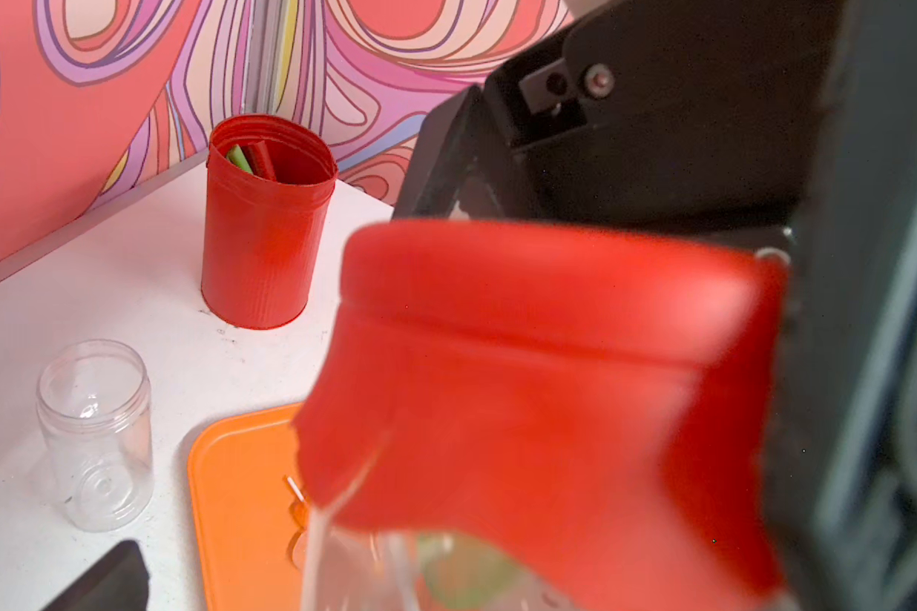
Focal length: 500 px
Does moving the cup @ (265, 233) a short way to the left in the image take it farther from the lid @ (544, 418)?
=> yes
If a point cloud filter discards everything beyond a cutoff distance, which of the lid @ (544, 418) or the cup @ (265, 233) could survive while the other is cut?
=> the lid
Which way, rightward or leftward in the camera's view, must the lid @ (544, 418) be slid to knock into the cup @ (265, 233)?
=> leftward
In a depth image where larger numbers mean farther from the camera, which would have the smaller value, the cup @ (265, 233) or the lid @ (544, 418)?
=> the lid
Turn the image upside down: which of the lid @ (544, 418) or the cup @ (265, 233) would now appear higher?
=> the lid
